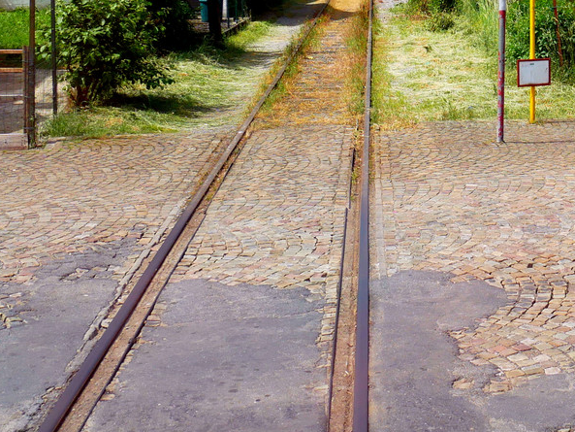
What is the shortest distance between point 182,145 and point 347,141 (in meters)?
2.01

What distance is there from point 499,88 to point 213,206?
14.7ft

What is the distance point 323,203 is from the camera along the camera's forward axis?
10.7 meters

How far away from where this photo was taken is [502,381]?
239 inches

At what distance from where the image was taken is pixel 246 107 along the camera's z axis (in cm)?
1770

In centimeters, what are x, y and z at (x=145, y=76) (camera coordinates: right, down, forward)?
(-200, -199, 1672)

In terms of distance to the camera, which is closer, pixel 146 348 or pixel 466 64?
pixel 146 348

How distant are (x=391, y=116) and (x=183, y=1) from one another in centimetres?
995

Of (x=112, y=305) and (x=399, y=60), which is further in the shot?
(x=399, y=60)

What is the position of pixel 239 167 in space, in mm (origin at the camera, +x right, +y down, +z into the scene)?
(-515, -530, 12763)

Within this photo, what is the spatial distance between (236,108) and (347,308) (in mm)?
10421

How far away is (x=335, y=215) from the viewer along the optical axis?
33.4ft

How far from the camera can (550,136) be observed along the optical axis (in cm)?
1403

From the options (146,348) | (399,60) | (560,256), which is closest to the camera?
(146,348)

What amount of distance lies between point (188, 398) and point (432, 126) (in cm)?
957

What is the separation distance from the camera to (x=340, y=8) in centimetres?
3804

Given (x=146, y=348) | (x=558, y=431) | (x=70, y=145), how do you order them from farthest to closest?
1. (x=70, y=145)
2. (x=146, y=348)
3. (x=558, y=431)

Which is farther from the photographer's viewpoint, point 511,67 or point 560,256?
point 511,67

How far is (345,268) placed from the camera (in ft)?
28.0

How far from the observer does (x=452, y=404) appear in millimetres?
5806

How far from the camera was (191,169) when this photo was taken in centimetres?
1265

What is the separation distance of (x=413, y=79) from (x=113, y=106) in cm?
589

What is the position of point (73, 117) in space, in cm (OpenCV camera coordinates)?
(-284, -130, 1572)
